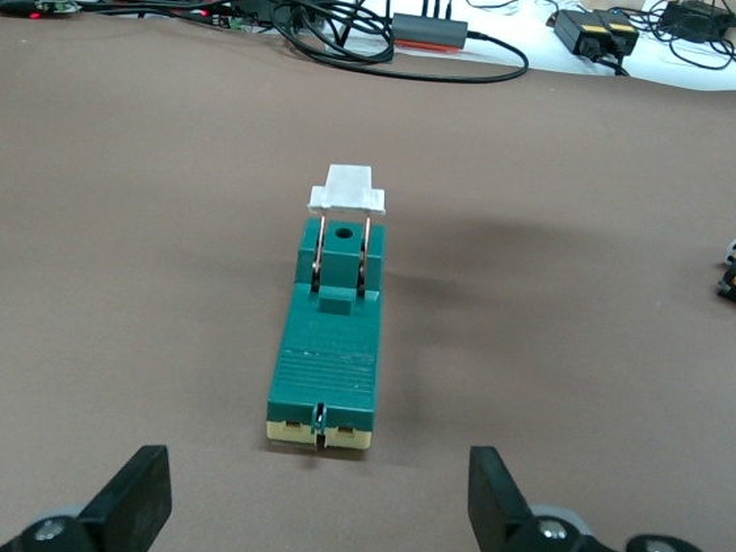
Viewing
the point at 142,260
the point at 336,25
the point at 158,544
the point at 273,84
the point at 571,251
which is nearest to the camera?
the point at 158,544

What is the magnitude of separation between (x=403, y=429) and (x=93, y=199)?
0.254 meters

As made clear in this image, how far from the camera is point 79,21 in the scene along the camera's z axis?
58.9 cm

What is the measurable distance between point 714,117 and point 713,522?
1.579 ft

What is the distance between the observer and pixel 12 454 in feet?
0.654

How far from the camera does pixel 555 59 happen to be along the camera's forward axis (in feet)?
2.137

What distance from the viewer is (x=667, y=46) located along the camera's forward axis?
0.741 m

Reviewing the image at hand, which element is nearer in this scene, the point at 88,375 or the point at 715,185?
the point at 88,375

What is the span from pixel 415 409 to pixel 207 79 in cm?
40.6

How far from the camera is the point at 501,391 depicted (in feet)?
0.805

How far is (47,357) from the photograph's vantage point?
236mm

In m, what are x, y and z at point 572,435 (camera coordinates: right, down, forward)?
(0.093, 0.073, 0.229)

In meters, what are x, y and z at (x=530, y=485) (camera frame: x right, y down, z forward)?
(0.068, 0.088, 0.210)

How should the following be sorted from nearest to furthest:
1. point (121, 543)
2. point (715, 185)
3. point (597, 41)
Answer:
point (121, 543)
point (715, 185)
point (597, 41)

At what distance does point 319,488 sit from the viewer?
0.657 feet

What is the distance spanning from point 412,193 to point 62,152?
0.856ft

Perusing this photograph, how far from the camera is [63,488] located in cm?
19.1

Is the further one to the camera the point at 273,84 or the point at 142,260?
the point at 273,84

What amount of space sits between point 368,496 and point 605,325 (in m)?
0.170

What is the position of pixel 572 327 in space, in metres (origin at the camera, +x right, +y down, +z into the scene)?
(0.114, 0.029, 0.283)

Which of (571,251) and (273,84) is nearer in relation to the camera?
(571,251)

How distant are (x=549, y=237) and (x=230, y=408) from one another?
9.31 inches

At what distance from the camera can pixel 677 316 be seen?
29.7 cm
